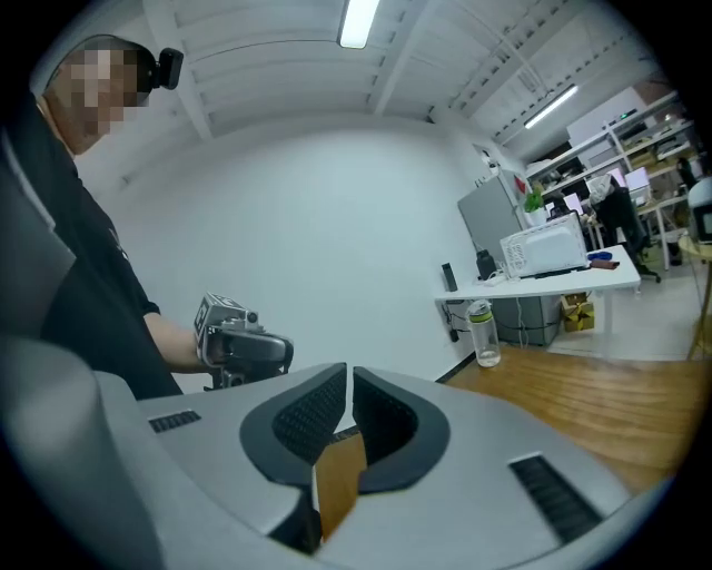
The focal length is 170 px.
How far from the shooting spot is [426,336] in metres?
1.19

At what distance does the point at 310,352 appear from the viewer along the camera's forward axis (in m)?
1.02

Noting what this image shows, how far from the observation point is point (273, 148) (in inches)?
43.58

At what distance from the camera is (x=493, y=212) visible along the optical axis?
43.18 inches

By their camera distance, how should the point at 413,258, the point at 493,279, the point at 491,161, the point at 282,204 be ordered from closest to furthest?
the point at 493,279 < the point at 282,204 < the point at 413,258 < the point at 491,161

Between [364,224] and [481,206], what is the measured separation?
3.464 ft

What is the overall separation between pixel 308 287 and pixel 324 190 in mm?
728

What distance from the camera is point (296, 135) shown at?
116.1 centimetres

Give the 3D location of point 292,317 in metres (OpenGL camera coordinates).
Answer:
(-0.392, -0.212, -1.022)

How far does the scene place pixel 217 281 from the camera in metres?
0.94

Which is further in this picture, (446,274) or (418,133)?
(418,133)

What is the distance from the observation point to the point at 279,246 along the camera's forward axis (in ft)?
3.45

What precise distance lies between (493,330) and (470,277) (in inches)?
47.36

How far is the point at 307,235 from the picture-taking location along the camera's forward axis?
3.593ft

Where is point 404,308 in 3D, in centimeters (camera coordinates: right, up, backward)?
(36.3, -17.7, -117.7)

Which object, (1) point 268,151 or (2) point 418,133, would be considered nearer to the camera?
(1) point 268,151

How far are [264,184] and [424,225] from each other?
51.18 inches

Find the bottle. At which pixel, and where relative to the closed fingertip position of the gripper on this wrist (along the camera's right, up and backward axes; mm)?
(483, 331), offset (339, -67, -256)
